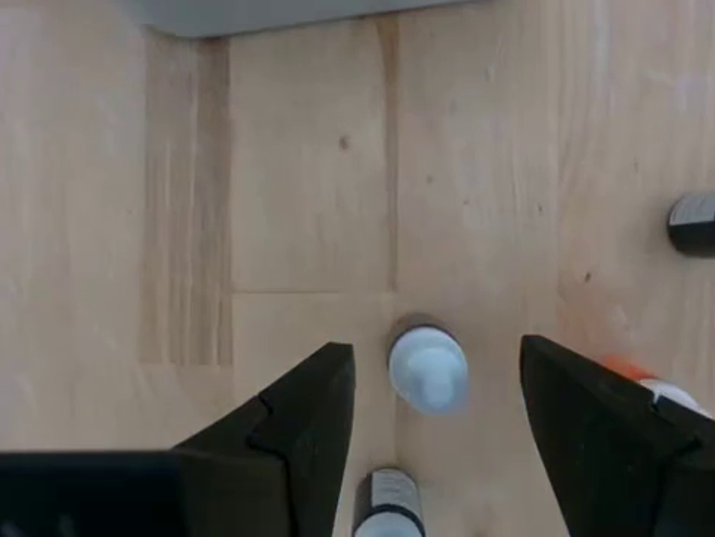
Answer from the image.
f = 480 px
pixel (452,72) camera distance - 5.3 inches
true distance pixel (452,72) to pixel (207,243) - 3.3 inches
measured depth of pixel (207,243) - 5.5 inches
